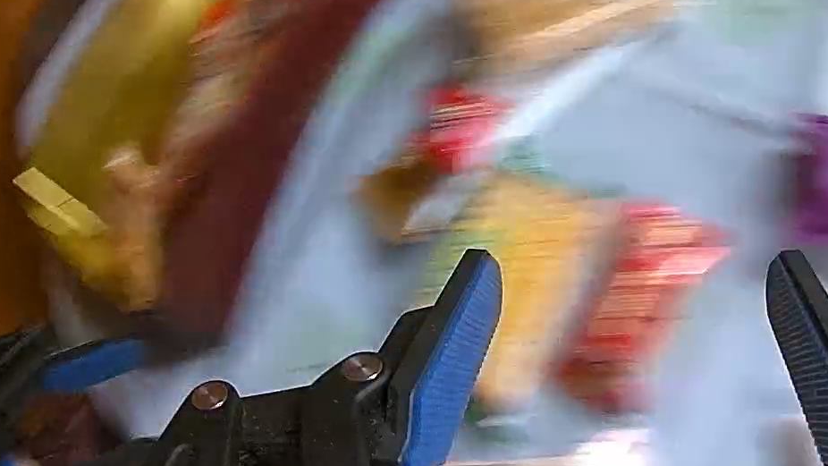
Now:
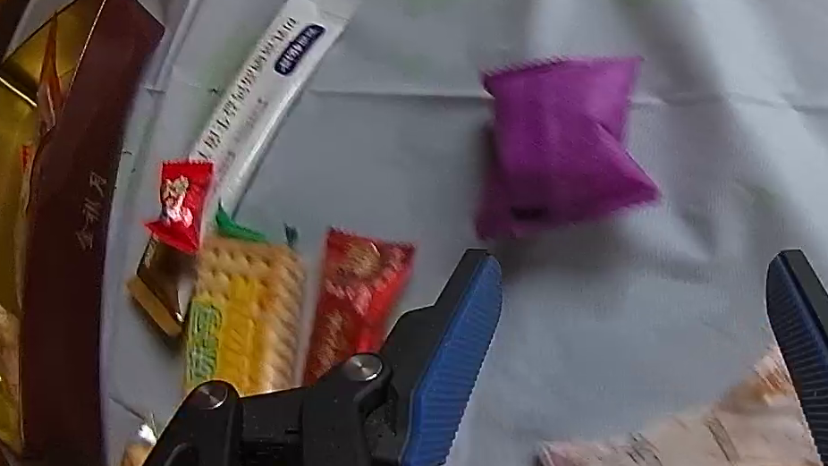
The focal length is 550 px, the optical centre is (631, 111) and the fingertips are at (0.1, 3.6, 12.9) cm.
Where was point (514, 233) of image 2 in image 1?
[819, 241]
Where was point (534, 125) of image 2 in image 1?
out of view
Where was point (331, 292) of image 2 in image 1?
[626, 252]
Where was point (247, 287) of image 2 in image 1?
[529, 225]
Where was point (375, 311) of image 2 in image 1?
[675, 279]
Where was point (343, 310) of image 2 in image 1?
[637, 272]
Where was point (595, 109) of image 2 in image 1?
out of view
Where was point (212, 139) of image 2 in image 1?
[509, 81]
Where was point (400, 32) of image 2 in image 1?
[714, 50]
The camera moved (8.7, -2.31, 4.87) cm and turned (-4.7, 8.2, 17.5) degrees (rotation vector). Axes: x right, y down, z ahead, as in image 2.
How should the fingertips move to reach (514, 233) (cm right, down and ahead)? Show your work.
In image 1: (819, 241)
Lens distortion: too large to triangulate
Depth ~ 16.2 cm
Right of the camera ~ -3.6 cm
Down from the camera ~ 3.7 cm
From the fingertips = (right, down, depth) - fingertips = (-3.6, 3.7, 16.2) - (0.1, 3.6, 12.9) = (-3.7, 0.1, 3.3) cm
Would closing now pinch that exact spot? no
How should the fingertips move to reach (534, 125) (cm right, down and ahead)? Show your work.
In image 1: out of view, so can't triangulate
Depth ~ 16.3 cm
Right of the camera = (x - centre x) * depth / focal length = (534 - 631) * 16.3 / 550 = -2.9 cm
Down from the camera = (y - centre y) * depth / focal length = (125 - 111) * 16.3 / 550 = 0.4 cm
From the fingertips = (right, down, depth) - fingertips = (-2.9, 0.4, 16.3) - (0.1, 3.6, 12.9) = (-3.0, -3.2, 3.4) cm
Would closing now pinch that exact spot? no
